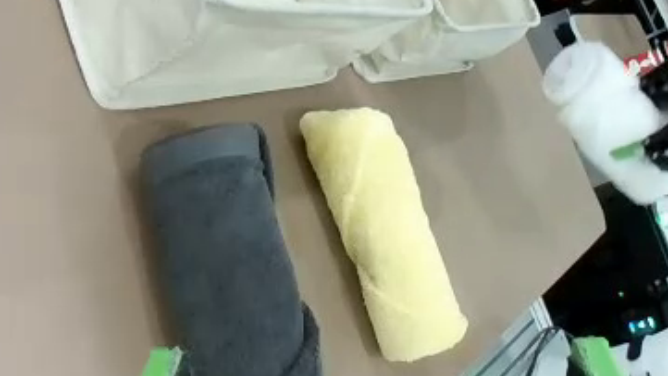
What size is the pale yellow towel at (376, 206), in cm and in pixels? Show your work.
Real size: about 21.2 cm
Endpoints: (341, 111), (432, 354)
Size in pixels = sqrt((432 - 341)^2 + (354 - 111)^2) = 259 px
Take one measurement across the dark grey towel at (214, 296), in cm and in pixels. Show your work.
Real size: about 8.2 cm
Endpoints: (166, 310), (293, 275)
Size in pixels = sqrt((293 - 166)^2 + (310 - 275)^2) = 132 px
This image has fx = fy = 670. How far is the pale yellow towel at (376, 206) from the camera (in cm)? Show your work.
Distance = focal length * real size / size in pixels = 670 * 21.2 / 259 = 54.8 cm
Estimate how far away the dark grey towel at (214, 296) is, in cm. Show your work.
Distance = focal length * real size / size in pixels = 670 * 8.2 / 132 = 41.6 cm
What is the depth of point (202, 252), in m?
0.390
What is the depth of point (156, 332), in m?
0.407
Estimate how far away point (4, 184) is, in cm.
36.0
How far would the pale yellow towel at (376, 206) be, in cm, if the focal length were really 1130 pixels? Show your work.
Distance = focal length * real size / size in pixels = 1130 * 21.2 / 259 = 92.5 cm
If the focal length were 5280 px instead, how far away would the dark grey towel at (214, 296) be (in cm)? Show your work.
Distance = focal length * real size / size in pixels = 5280 * 8.2 / 132 = 328.0 cm
